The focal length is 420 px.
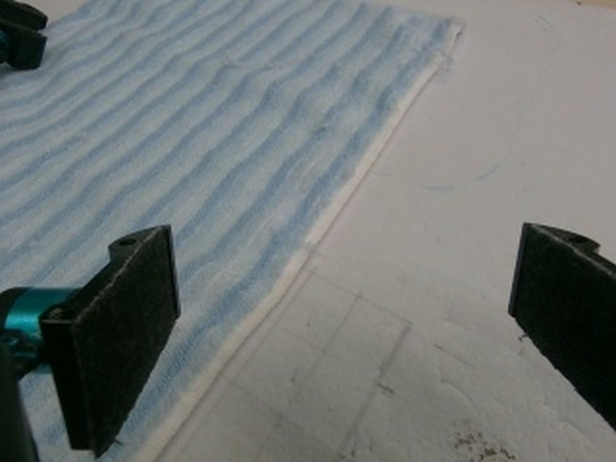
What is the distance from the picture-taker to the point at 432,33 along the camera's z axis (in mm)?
260

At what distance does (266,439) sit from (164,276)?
0.061 meters

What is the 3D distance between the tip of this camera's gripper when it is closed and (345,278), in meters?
0.045

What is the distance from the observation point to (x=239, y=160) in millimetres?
198

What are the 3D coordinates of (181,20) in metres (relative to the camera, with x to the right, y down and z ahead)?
(-0.089, -0.148, 0.291)

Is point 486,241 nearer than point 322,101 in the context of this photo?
Yes

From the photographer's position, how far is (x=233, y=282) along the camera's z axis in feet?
0.514

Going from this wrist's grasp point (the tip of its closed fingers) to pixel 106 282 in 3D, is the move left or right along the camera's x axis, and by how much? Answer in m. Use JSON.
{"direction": "left", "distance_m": 0.042}

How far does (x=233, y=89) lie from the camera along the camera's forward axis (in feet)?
0.770

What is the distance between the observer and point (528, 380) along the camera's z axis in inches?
5.10

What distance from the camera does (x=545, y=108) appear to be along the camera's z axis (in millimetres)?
209

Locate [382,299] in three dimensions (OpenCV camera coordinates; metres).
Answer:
(0.026, 0.024, 0.150)

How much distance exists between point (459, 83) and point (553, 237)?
165 mm

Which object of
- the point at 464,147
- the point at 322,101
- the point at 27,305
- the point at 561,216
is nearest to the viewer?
the point at 27,305

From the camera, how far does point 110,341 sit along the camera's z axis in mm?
71

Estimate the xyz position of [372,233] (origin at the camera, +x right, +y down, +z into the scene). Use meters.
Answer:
(0.026, 0.001, 0.168)

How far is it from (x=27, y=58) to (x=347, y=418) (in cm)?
27.7

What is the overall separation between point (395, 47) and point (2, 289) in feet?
0.775

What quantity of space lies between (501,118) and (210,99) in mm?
151

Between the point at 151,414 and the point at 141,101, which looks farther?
the point at 141,101

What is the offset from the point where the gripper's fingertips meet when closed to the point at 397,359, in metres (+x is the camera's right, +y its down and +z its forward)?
(0.022, 0.035, 0.024)

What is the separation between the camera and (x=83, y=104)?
0.769 feet

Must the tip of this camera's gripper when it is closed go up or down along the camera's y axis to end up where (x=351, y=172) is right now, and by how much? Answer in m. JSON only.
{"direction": "up", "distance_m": 0.033}

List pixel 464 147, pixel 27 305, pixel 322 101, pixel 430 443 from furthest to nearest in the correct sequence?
pixel 322 101 > pixel 464 147 > pixel 430 443 > pixel 27 305

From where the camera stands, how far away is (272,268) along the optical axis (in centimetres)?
16.0

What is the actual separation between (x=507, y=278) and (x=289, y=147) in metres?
0.111

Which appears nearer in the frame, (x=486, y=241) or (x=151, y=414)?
(x=151, y=414)
